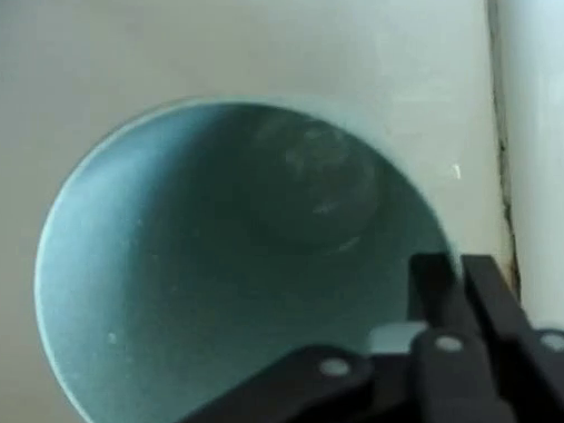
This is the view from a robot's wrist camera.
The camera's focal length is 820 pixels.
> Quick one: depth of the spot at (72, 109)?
around 33.1 cm
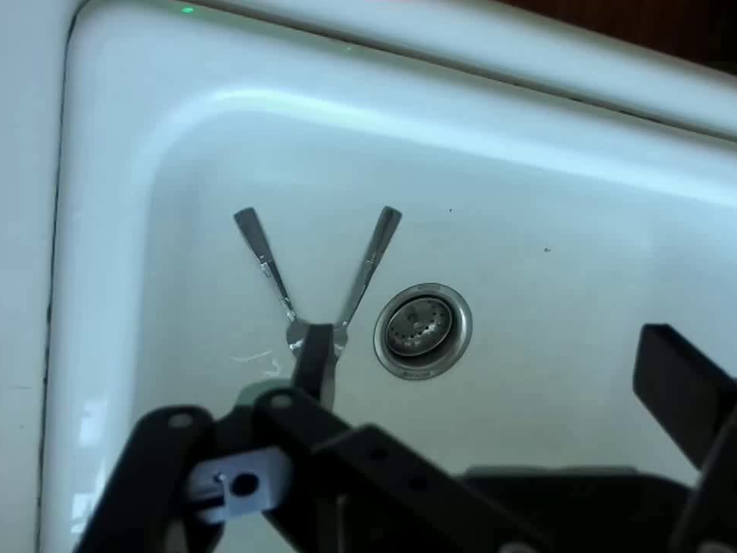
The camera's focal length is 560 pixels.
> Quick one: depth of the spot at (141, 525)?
around 8.3 cm
